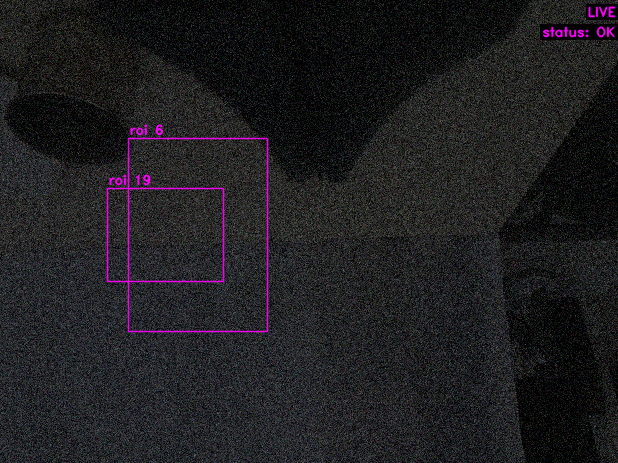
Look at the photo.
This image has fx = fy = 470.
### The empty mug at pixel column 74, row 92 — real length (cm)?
Approx. 10.3 cm

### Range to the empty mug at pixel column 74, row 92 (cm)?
Approx. 31.6 cm

